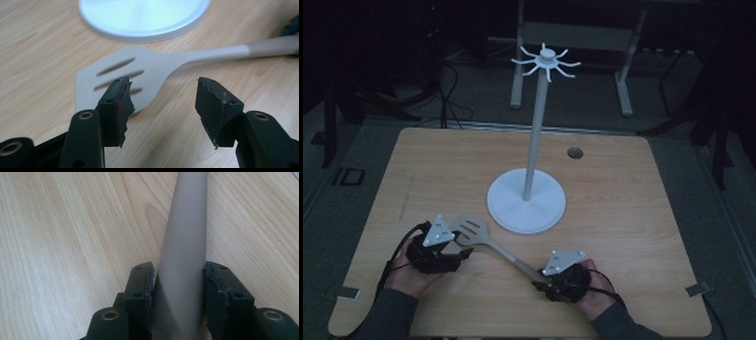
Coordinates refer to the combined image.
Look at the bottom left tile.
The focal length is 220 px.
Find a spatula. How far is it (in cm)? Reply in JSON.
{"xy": [184, 257], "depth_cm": 9.2}
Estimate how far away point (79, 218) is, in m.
0.13
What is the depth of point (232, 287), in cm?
7.5
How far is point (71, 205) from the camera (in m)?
0.13
